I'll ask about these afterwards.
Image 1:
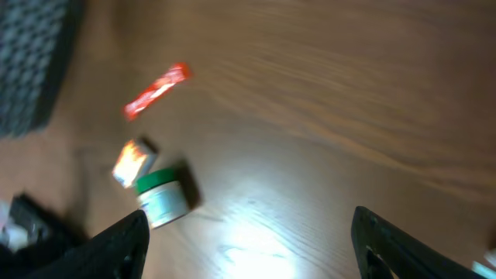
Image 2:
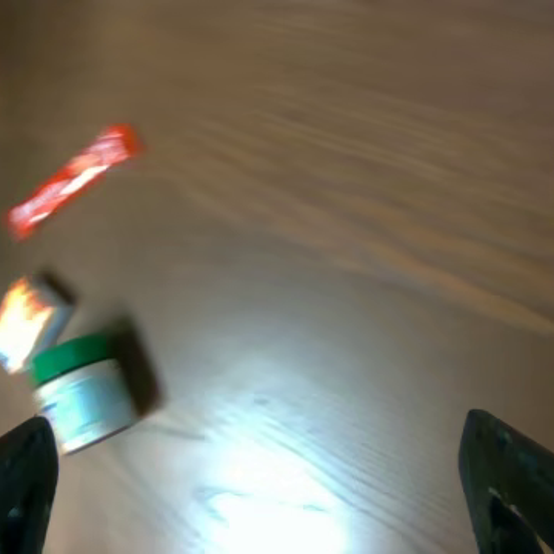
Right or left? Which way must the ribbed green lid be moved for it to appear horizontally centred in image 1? right
